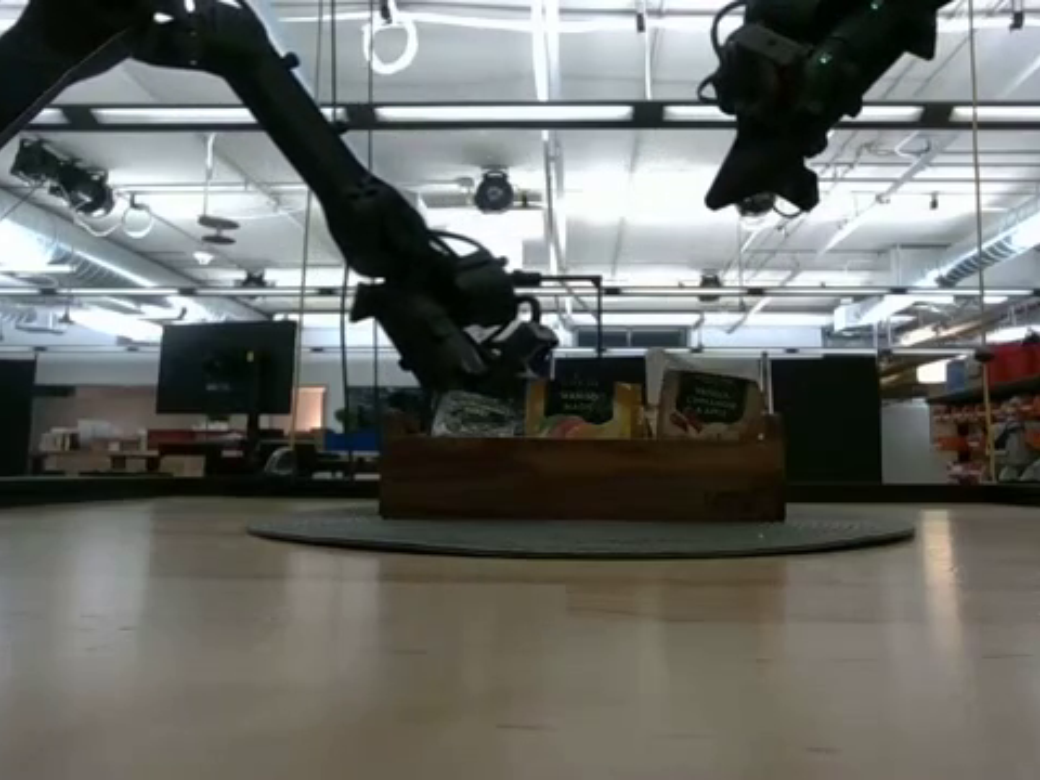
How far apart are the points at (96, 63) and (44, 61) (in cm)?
4.3
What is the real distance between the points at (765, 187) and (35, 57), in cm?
52.1
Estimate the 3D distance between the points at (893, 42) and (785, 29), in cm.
9.1
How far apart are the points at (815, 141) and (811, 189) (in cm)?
4.8
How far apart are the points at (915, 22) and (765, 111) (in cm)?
13.4
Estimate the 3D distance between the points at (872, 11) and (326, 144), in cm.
44.4
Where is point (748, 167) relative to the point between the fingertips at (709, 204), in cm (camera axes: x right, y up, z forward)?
2.7, 2.4, -2.0
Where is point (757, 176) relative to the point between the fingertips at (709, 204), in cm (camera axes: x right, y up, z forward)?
3.4, 1.8, -1.7
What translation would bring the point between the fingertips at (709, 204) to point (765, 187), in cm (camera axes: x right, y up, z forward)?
4.6, 1.4, -0.1
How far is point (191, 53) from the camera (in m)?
0.556
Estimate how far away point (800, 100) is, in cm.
50.8
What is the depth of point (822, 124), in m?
0.553
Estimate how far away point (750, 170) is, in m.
0.555
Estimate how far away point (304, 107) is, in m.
0.569
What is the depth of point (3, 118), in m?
0.442
